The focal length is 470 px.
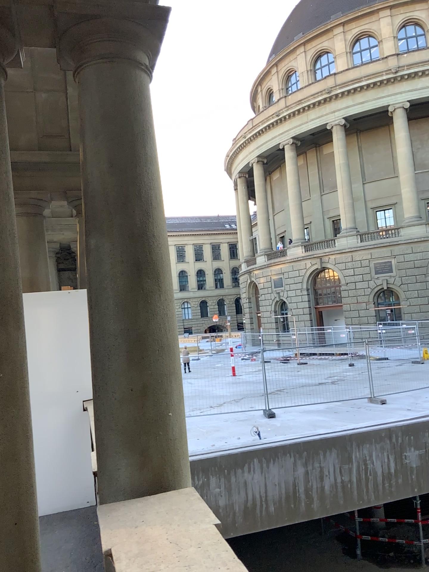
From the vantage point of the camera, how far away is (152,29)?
224 cm

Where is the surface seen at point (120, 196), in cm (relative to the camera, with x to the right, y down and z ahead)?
(-41, -37, 209)

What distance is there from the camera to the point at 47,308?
4.80 m

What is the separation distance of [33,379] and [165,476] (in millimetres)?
3037

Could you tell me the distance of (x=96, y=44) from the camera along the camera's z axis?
2156 mm

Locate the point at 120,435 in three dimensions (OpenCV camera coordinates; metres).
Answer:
(-0.39, 0.66, 2.02)

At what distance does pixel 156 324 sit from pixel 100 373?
1.05 ft

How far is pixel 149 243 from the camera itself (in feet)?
7.04

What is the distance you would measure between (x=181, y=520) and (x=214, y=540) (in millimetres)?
171

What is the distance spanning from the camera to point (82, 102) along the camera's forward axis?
2.22m

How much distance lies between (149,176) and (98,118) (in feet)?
1.12

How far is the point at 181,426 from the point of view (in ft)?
6.87

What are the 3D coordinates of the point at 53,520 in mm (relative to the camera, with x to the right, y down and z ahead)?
(-1422, 2142, 4219)

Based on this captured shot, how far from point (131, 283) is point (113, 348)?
0.95ft

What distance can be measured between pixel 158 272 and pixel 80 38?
113 centimetres

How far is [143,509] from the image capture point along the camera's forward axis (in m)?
1.76

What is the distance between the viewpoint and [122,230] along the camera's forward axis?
6.82 feet

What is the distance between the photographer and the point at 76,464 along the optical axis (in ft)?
15.1
